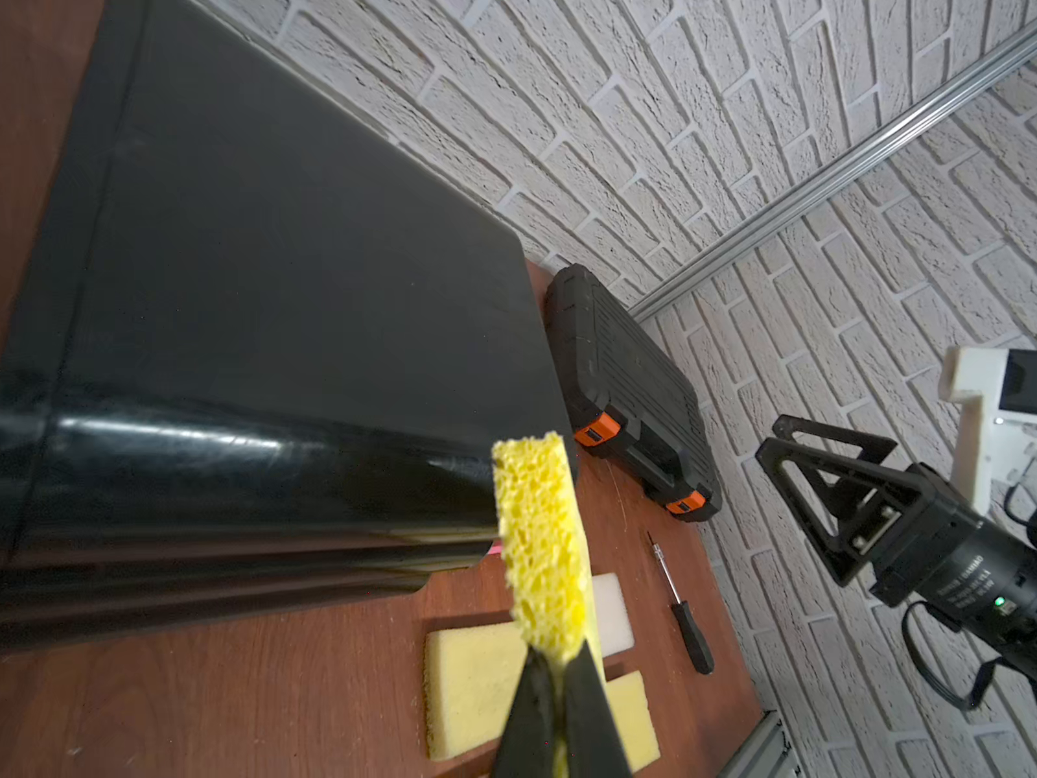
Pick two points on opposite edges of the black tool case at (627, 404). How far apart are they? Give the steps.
Real size ~ 39.4 cm
Edge pixels: (545, 312), (720, 508)
Size in pixels = sqrt((720 - 545)**2 + (508 - 312)**2) = 263 px
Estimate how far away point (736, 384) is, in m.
0.82
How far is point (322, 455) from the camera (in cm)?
13.4
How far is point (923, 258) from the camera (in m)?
0.68
